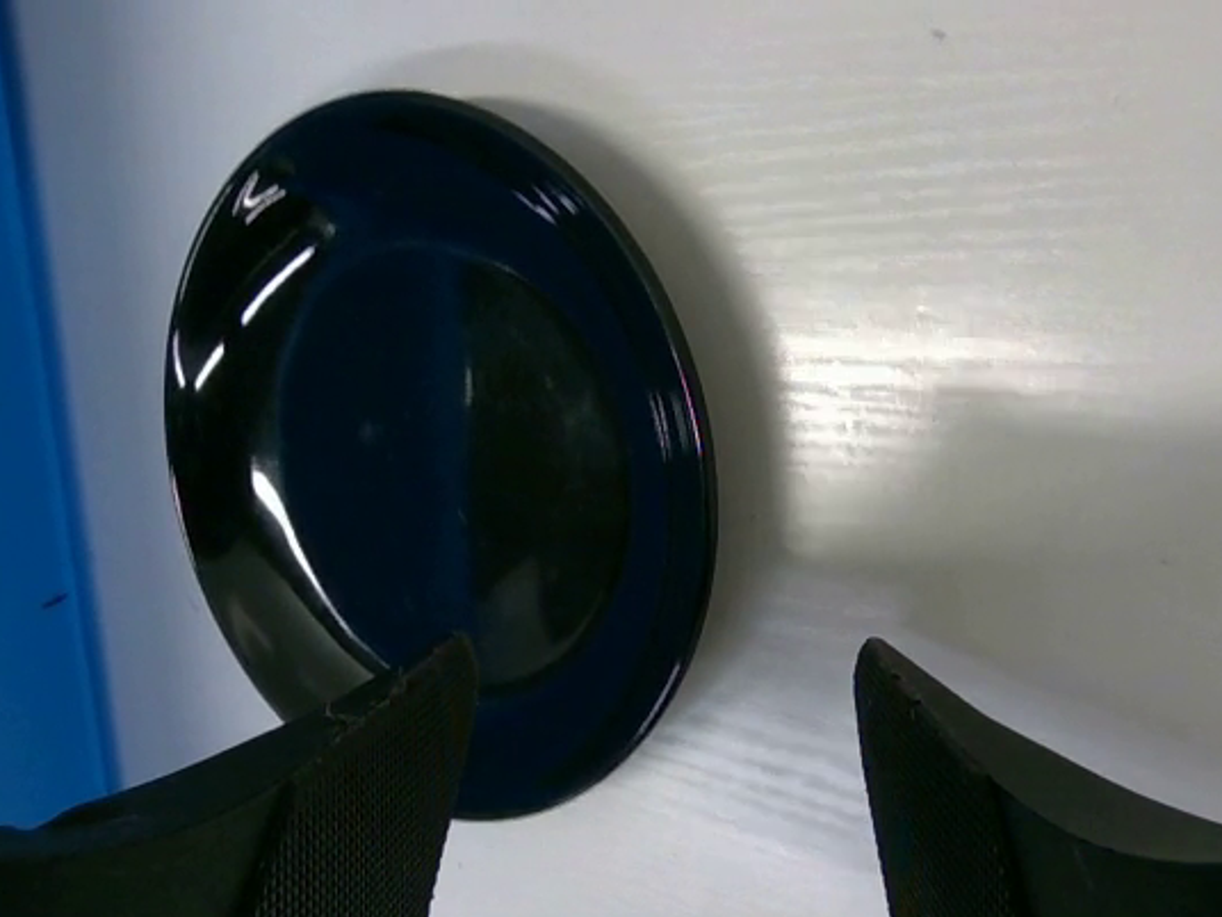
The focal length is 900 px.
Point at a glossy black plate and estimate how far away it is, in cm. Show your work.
Position in the image: (436, 423)
Edge pixels: (357, 96), (522, 811)
Size in pixels = sqrt((522 - 357)**2 + (811 - 96)**2) = 734 px
Physical size ~ 14.4 cm
Depth = focal length * physical size / size in pixels = 900 * 14.4 / 734 = 17.7 cm
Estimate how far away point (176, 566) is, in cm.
25.4
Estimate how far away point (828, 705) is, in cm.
16.8
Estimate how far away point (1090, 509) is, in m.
0.140
